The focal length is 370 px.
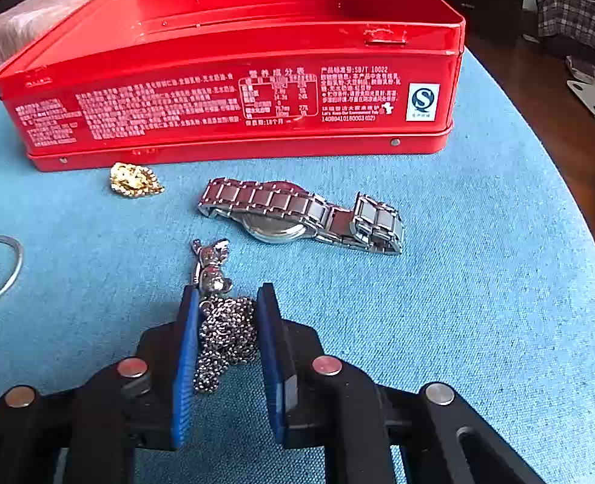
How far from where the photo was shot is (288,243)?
14.9 cm

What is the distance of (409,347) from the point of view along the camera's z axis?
0.391 feet

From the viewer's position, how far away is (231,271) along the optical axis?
0.141 meters

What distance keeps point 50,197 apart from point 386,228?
0.171 metres

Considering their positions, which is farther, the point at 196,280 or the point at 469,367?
the point at 196,280

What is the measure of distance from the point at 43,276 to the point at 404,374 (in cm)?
15.1

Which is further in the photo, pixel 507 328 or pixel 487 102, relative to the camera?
pixel 487 102

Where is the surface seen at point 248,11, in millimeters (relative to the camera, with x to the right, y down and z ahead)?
(-39, -222, 311)

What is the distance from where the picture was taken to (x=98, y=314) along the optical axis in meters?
0.127

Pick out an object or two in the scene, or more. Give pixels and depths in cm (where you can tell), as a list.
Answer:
- bunched silver chain (223, 333)
- open red tin (227, 102): 15.5 cm
- gold trinket (136, 180): 16.8 cm
- steel watch (299, 215): 14.6 cm
- bangle (12, 268)

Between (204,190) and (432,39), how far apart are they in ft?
0.389

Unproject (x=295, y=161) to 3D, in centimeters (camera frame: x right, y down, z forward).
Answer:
(0.0, -3.9, 17.9)

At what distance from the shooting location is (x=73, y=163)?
7.06 inches

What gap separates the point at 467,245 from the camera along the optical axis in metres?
0.144

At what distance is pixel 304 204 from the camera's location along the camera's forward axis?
15.0cm

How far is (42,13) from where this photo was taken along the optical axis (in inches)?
28.37

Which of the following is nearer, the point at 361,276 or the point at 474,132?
the point at 361,276

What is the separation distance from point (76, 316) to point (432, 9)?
0.224 metres
